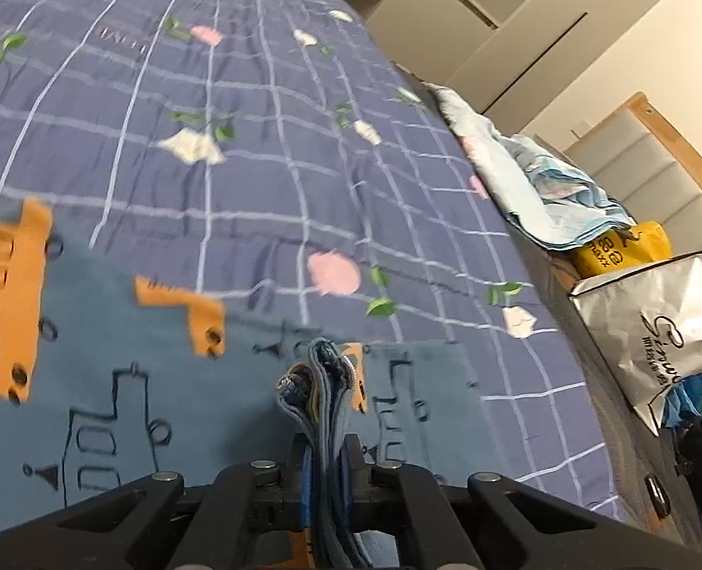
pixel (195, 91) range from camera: 36.1cm
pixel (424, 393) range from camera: 25.7cm
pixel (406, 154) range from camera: 55.3cm
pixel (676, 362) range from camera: 64.0cm
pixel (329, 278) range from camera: 28.6cm
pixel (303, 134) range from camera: 39.2cm
